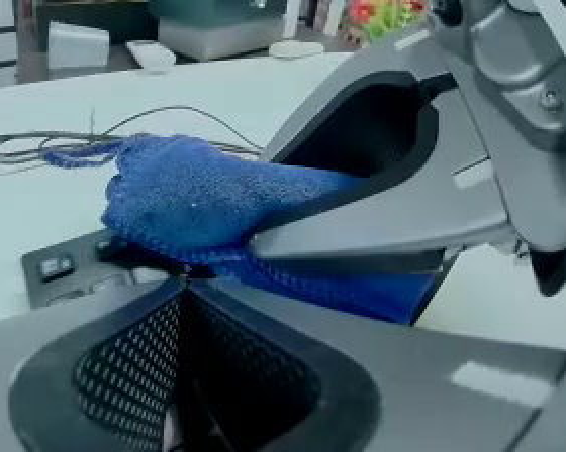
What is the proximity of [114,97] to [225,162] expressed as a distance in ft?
0.791

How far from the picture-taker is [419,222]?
0.304 feet

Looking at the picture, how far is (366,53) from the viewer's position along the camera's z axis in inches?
5.04

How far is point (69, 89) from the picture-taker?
0.848ft

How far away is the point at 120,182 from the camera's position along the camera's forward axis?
115mm

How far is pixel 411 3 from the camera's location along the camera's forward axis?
1.052ft

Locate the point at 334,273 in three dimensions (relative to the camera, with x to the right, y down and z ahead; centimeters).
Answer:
(2.0, 1.8, 12.5)

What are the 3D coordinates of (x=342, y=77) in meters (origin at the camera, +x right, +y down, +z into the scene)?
(0.030, -0.066, 0.133)

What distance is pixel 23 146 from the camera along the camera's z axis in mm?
182

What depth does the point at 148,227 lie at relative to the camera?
0.117m

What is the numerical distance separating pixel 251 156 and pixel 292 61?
0.315 metres

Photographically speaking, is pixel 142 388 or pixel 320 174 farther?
pixel 320 174

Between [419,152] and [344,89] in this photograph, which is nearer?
[419,152]

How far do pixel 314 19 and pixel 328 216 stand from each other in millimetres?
2575

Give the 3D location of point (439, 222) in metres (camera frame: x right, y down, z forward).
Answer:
(0.044, 0.001, 0.089)

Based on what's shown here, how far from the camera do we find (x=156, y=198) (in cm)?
11.3

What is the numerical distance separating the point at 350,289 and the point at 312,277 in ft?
0.059

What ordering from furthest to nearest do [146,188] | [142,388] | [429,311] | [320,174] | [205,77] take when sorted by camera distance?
1. [205,77]
2. [429,311]
3. [320,174]
4. [146,188]
5. [142,388]

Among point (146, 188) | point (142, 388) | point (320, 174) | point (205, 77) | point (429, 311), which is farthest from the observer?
point (205, 77)

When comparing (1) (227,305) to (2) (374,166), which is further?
(2) (374,166)

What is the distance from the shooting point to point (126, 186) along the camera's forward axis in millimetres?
114

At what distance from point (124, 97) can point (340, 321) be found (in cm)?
30.9

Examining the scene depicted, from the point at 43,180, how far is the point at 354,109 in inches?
8.11
